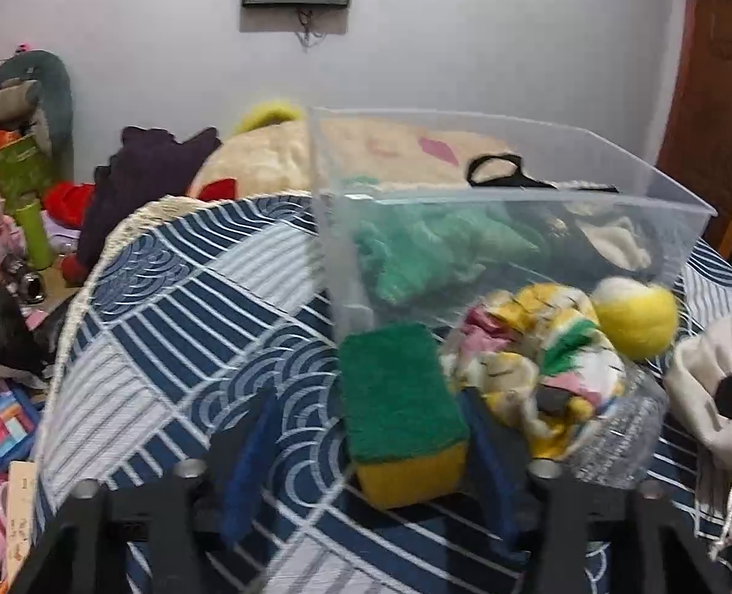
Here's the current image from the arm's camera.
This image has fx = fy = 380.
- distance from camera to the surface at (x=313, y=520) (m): 0.113
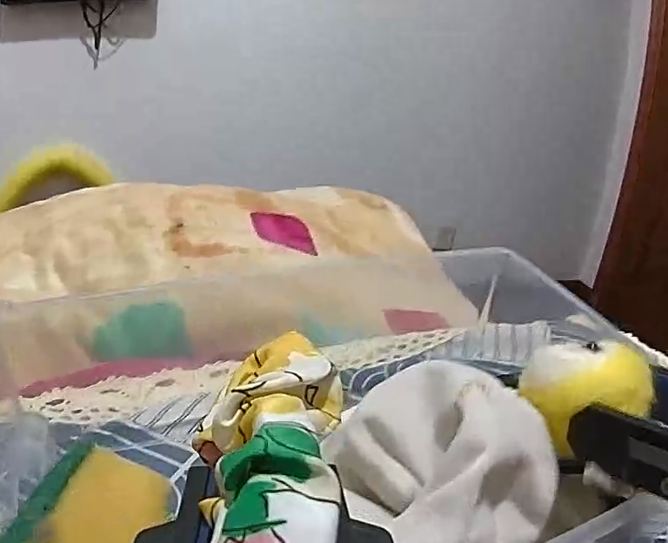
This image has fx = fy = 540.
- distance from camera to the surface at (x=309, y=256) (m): 0.705
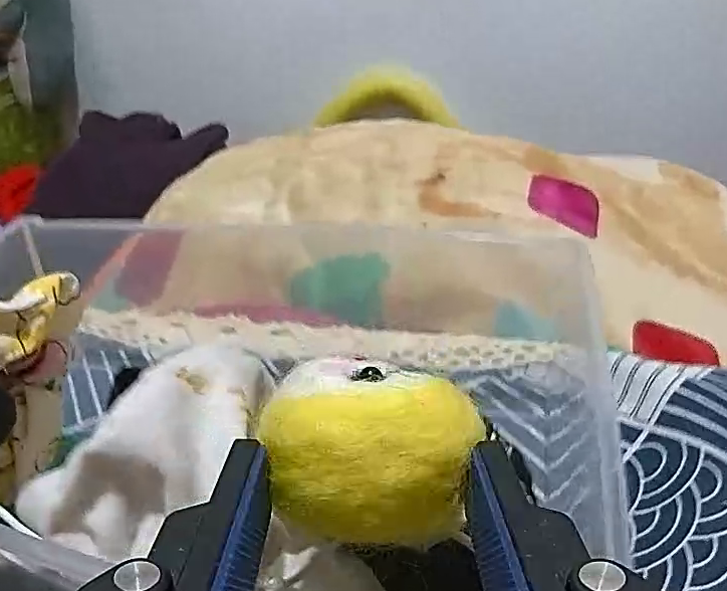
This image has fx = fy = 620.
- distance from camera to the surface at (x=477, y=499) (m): 0.104
